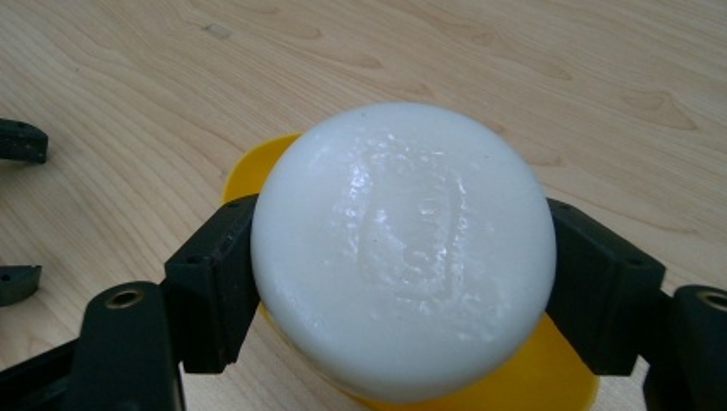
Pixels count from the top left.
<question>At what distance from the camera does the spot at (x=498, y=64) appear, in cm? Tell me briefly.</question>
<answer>From where the picture was taken, the spot at (x=498, y=64) is about 22.3 cm away.</answer>
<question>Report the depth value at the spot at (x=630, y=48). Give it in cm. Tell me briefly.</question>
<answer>The z-distance from the camera to the spot at (x=630, y=48) is 22.4 cm.</answer>
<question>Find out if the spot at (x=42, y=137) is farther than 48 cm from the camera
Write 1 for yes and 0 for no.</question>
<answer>0</answer>
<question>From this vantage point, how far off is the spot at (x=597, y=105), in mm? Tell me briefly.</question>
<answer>The z-distance from the camera to the spot at (x=597, y=105) is 205 mm.</answer>
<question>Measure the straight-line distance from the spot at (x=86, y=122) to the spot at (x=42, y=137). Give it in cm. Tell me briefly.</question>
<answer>From the spot at (x=86, y=122) to the spot at (x=42, y=137) it is 2.9 cm.</answer>
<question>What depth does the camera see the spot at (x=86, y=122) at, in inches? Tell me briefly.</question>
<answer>The spot at (x=86, y=122) appears at a camera distance of 8.6 in.</answer>
